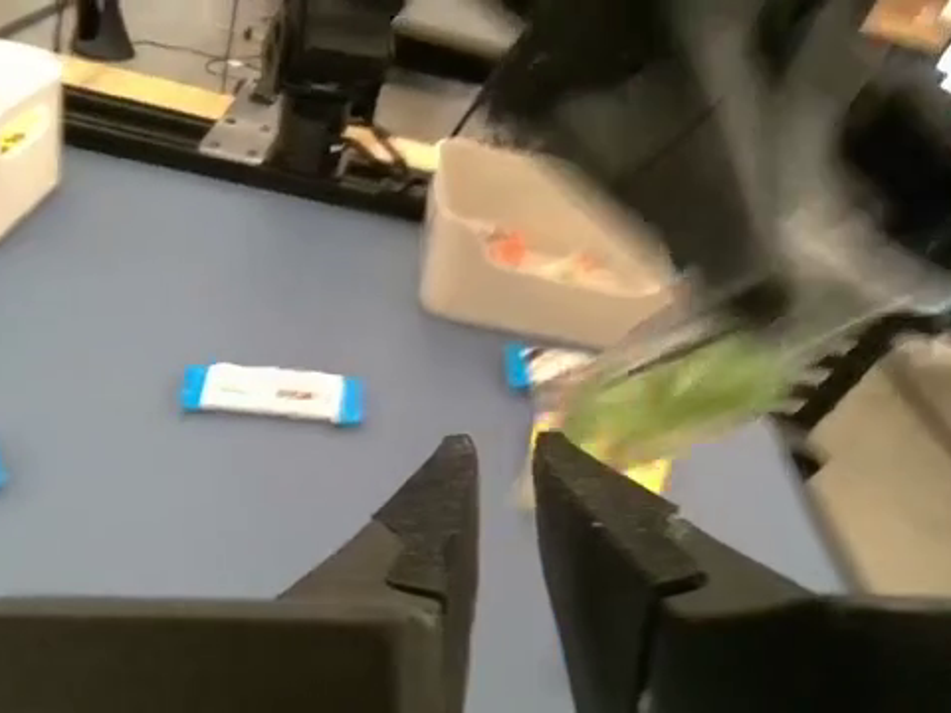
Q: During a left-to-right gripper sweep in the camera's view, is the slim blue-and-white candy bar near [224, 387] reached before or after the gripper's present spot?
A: Before.
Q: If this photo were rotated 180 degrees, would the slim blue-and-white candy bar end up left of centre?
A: No.
